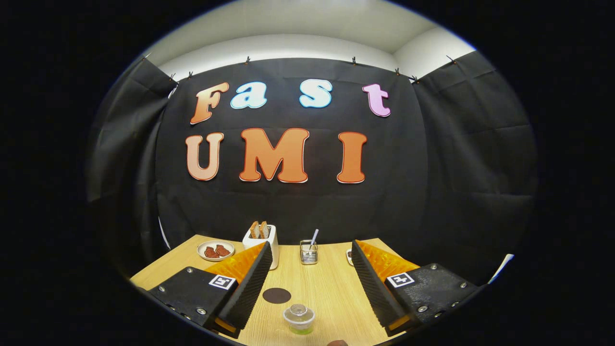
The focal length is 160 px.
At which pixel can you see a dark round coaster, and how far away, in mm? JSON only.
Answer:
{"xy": [276, 295], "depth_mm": 348}

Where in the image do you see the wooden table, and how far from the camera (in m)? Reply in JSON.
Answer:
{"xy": [331, 288], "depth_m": 0.397}

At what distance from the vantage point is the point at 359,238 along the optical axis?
0.792m

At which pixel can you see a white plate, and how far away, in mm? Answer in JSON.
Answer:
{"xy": [215, 250], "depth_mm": 573}

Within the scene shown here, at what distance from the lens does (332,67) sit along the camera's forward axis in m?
0.783

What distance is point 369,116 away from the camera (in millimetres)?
791

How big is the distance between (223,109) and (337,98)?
2.182ft

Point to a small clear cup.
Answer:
(299,318)

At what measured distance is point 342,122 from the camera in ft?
2.532

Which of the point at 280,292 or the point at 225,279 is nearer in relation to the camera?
the point at 225,279

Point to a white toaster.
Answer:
(262,240)

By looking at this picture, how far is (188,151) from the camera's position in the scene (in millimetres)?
727

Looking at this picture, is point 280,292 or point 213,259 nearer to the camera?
point 280,292

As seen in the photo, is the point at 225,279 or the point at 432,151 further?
the point at 432,151

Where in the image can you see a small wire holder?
[309,251]

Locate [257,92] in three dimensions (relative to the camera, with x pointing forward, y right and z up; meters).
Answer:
(0.740, -0.313, 0.575)

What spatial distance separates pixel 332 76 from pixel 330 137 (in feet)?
1.669

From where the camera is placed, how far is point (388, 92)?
2.697ft

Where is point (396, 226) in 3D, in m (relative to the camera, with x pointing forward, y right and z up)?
(0.791, 0.496, -0.317)

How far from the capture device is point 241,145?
29.03 inches

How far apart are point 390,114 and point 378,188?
534 millimetres

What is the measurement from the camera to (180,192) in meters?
0.743

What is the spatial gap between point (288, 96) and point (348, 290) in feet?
3.422
